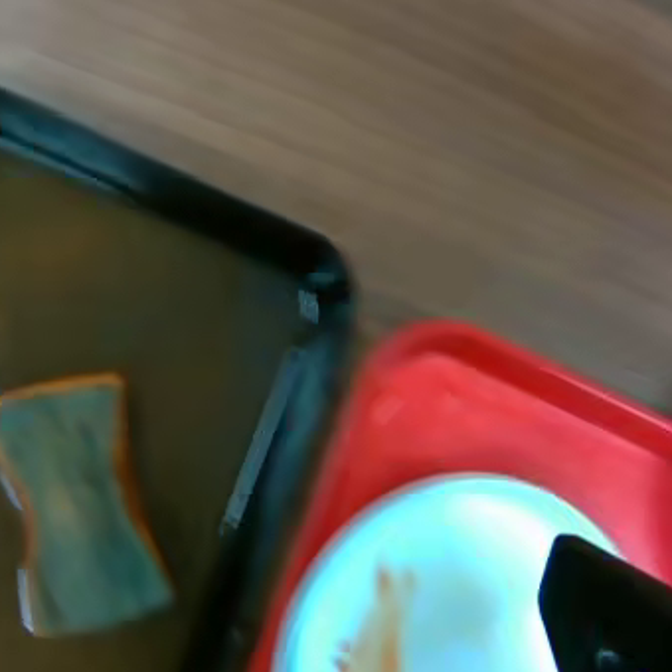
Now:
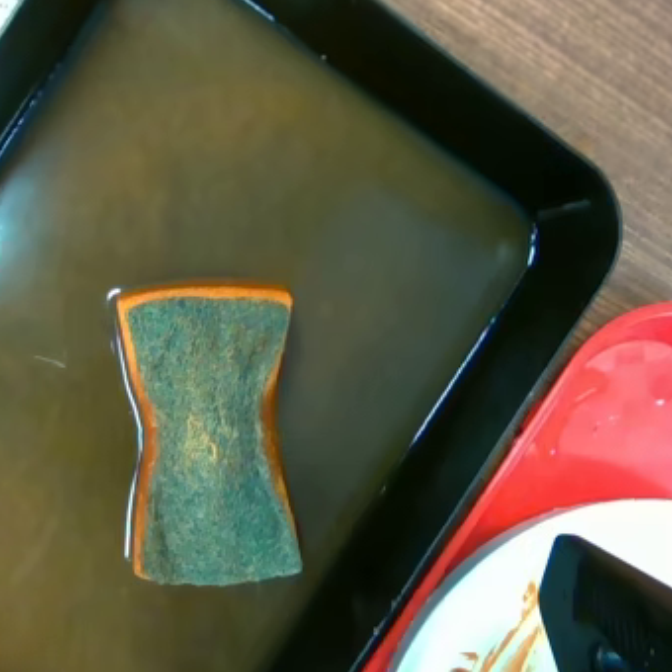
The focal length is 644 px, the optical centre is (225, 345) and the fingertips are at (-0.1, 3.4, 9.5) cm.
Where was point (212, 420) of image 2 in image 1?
[70, 487]
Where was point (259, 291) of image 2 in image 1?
[92, 378]
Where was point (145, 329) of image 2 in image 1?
[4, 426]
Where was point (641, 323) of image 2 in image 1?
[409, 342]
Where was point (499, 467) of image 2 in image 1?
[320, 480]
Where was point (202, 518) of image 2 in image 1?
[78, 572]
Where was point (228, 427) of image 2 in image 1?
[86, 492]
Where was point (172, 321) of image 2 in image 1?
[25, 415]
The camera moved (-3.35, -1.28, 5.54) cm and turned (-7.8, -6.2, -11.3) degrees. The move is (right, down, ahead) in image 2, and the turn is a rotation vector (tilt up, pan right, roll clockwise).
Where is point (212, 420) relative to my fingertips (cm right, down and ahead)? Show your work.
Same point in image 1: (70, 487)
Lens distortion: small
With the camera's turn undone = (70, 487) rotated by (7.8, 6.2, 11.3) degrees = (129, 371)
Parallax in x = 129 - 212 = -83 px
Pixels from centre = 129 - 225 = -96 px
Depth = (focal length × move right - pixels from centre × move ahead) / parallax = (644 × (-3.35) - (-96) × 5.54) / (-83) = (-2157.4 - (-531.84)) / (-83) = -1625.56 / (-83) = 19.6 cm
Right of the camera = (x - centre x) × depth / focal length = (212 - 225) × 19.6 / 644 = -0.4 cm
Down from the camera = (y - centre y) × depth / focal length = (420 - 345) × 19.6 / 644 = 2.3 cm
Offset = (right, down, depth) - fingertips = (-0.4, 2.3, 19.6) - (-0.1, 3.4, 9.5) = (-0.3, -1.1, 10.1) cm
Between the fingers? no
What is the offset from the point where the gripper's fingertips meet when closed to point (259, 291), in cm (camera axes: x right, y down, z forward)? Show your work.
Same point in image 1: (92, 378)
Lens distortion: small
With the camera's turn undone = (92, 378) rotated by (7.8, 6.2, 11.3) degrees = (167, 271)
Parallax in x = 167 - 259 = -92 px
Pixels from centre = 167 - 225 = -58 px
Depth = (focal length × move right - pixels from centre × move ahead) / parallax = (644 × (-3.35) - (-58) × 5.54) / (-92) = (-2157.4 - (-321.32)) / (-92) = -1836.08 / (-92) = 20.0 cm
Right of the camera = (x - centre x) × depth / focal length = (259 - 225) × 20.0 / 644 = 1.1 cm
Down from the camera = (y - centre y) × depth / focal length = (291 - 345) × 20.0 / 644 = -1.7 cm
Offset = (right, down, depth) - fingertips = (1.1, -1.7, 20.0) - (-0.1, 3.4, 9.5) = (1.2, -5.1, 10.5) cm
Between the fingers? no
